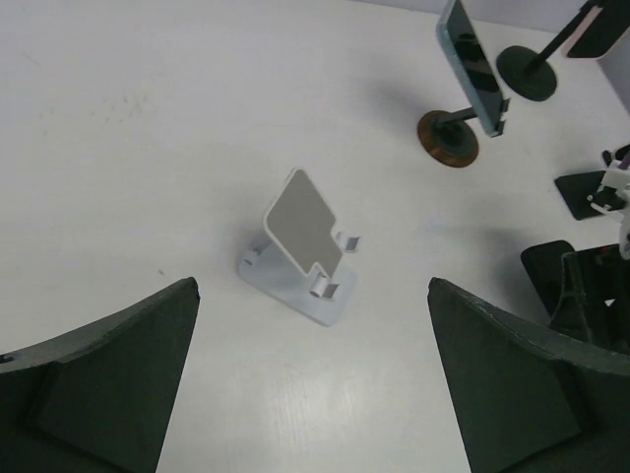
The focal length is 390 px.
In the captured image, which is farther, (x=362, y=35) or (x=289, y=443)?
(x=362, y=35)

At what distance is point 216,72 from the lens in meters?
0.469

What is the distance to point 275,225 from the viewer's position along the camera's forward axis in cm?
28.0

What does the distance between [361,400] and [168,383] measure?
0.274 meters

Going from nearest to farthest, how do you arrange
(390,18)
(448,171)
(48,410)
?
1. (48,410)
2. (448,171)
3. (390,18)

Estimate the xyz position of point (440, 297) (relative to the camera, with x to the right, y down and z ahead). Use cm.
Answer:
(4.3, 1.9, 13.5)

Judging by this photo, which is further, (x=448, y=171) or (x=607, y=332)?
(x=448, y=171)

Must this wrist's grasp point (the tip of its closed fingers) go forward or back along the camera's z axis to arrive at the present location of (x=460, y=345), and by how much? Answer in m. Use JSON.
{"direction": "back", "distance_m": 0.033}

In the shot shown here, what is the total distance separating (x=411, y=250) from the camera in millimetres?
442

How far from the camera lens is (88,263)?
0.340 meters

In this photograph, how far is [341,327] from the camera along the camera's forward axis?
15.02 inches

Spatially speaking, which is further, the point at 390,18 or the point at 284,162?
the point at 390,18

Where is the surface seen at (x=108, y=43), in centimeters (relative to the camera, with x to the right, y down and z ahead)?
(-24.2, -23.0, 44.2)

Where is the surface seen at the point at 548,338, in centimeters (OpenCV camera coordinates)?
(5.3, 2.2, 8.7)

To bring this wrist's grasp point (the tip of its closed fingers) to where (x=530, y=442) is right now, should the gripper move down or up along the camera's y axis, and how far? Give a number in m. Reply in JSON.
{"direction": "down", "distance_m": 0.024}

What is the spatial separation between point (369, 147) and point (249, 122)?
15.2cm

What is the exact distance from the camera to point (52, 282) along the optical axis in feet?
1.069

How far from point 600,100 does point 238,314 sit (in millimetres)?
750

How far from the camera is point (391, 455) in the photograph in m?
0.345

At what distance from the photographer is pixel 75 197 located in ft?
1.180

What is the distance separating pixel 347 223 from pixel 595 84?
61.9 centimetres

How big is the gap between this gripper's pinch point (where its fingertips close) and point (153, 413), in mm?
68

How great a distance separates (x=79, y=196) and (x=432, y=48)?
550 mm

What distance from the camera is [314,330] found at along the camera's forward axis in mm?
372

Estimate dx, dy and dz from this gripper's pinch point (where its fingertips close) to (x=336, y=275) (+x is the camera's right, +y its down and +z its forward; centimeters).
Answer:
(2.1, 1.7, 25.2)

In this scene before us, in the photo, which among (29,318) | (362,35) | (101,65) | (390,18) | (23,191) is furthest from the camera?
(390,18)

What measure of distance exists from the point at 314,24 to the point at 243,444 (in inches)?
21.38
